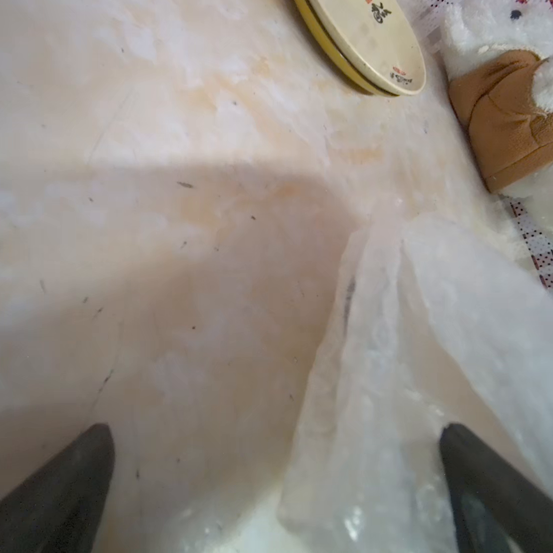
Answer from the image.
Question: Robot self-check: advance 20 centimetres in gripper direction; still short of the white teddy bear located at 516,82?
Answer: yes

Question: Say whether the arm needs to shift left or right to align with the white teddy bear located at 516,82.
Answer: right

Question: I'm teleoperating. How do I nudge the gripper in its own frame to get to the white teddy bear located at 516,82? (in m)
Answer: right by 0.248 metres, then up by 0.078 metres, then forward by 0.315 metres

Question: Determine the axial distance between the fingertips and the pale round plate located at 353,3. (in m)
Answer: 0.251 metres

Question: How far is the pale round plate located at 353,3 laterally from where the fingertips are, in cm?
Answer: right by 6.3 centimetres

